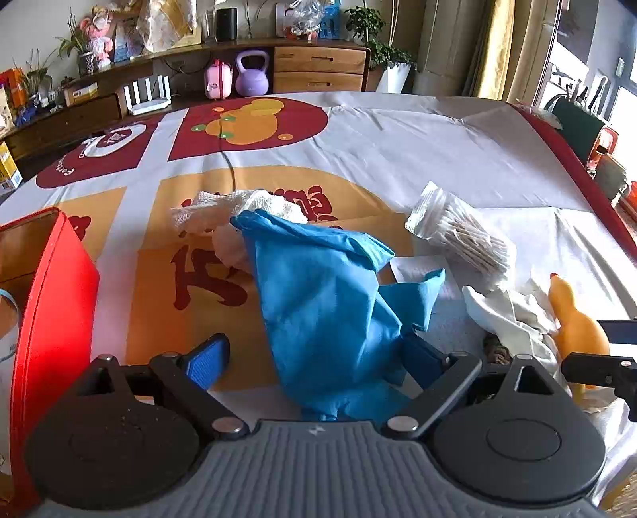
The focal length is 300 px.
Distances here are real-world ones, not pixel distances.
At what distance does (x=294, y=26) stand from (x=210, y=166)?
4.942ft

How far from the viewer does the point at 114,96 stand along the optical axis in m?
1.108

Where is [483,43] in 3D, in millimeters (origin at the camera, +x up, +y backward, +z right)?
(1232, -1106, 929)

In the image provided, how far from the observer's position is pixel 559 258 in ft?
0.780

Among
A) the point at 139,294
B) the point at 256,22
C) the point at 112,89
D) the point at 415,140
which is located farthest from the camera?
the point at 256,22

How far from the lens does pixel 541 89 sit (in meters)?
1.157

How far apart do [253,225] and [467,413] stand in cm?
12.0

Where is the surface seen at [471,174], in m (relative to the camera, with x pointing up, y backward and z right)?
(0.115, -0.328, 0.196)

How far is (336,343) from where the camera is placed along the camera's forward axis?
0.426ft

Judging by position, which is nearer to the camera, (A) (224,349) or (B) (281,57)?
(A) (224,349)

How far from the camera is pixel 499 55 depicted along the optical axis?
3.621 feet

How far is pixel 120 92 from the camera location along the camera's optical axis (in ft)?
3.715

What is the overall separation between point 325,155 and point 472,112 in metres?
0.384

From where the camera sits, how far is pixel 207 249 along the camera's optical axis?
0.200 metres

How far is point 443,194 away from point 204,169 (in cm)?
23.4

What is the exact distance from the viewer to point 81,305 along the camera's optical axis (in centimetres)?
14.5

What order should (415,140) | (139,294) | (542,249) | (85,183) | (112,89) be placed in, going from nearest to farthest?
(139,294) < (542,249) < (85,183) < (415,140) < (112,89)

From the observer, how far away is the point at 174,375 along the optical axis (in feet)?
0.256

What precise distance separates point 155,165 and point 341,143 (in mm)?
222

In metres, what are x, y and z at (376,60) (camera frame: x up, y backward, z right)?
(1.124, -1.331, 0.331)

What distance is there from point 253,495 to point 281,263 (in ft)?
0.355

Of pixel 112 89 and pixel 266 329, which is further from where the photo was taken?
pixel 112 89

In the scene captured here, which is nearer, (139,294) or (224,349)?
(224,349)
